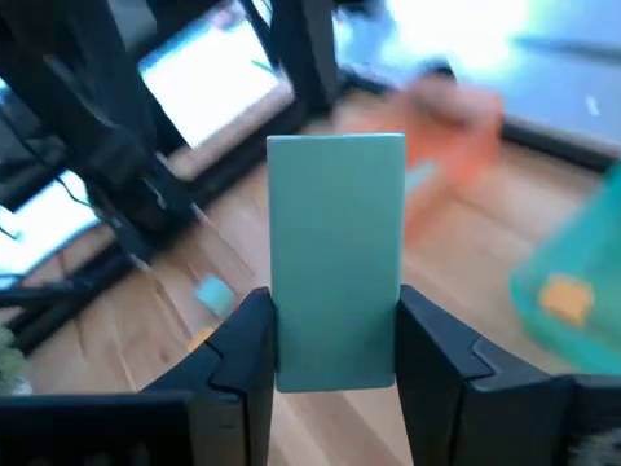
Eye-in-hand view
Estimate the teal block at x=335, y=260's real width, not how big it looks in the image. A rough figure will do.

It's about 3cm across.

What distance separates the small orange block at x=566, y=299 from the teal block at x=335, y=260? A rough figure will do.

I get 31cm.

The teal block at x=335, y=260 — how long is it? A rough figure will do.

6cm end to end.

